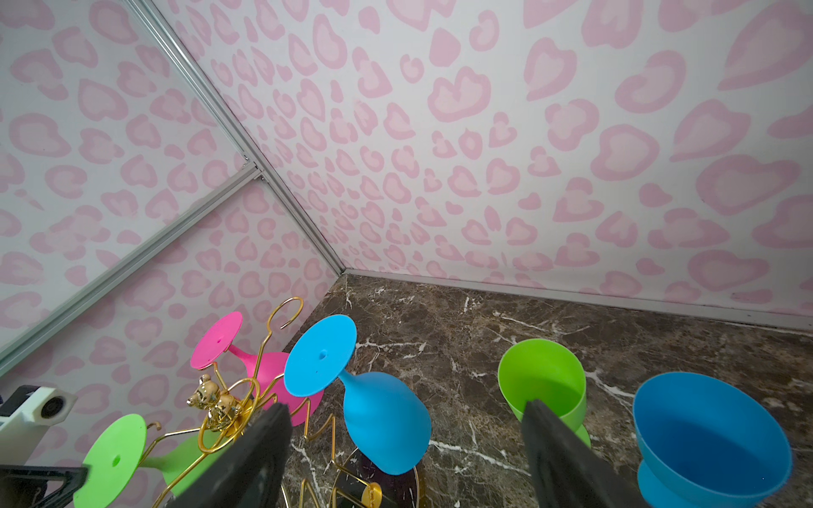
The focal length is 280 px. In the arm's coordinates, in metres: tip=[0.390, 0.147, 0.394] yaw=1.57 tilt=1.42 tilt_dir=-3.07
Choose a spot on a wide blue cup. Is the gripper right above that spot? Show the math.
Wide blue cup: at (712, 443)
Going straight down, the gripper lands: below the picture
Error right in the picture ≈ 0.171 m
Error up in the picture ≈ 0.063 m
Picture right, in the arm's axes = (cos(yaw), sin(yaw)) = (cos(1.57), sin(1.57)) = (0.001, 1.000)
Picture up, in the arm's axes = (-sin(yaw), cos(yaw)) = (-1.000, 0.001)
Move = error right × picture right + error up × picture up = 0.171 × (0.001, 1.000) + 0.063 × (-1.000, 0.001) = (-0.063, 0.171) m
New position = tip + move = (0.390, 0.147) + (-0.063, 0.171) = (0.327, 0.318) m
Length of the move = √((-0.063)² + 0.171²) = 0.182 m
Lined up (within 0.02 m)? 0.182 ≥ 0.02, so no
